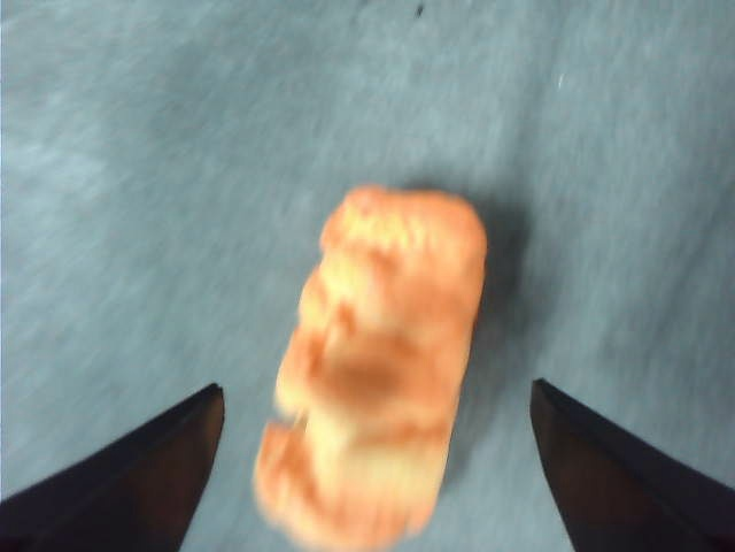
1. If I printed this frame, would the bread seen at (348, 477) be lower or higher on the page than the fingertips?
lower
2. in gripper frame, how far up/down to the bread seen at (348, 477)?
3.3cm down
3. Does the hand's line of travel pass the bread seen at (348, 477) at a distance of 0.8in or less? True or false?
false
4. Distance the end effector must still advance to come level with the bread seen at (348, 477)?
~1.1cm
